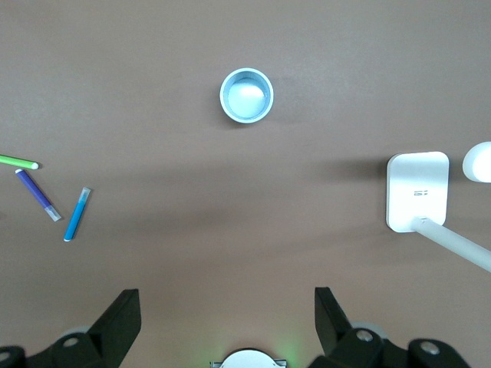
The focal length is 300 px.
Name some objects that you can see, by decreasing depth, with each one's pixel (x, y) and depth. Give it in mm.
blue marker: [78, 211]; 639 mm
blue marker: [22, 175]; 622 mm
green marker: [28, 164]; 617 mm
white desk lamp: [417, 183]; 603 mm
light blue bowl: [246, 94]; 582 mm

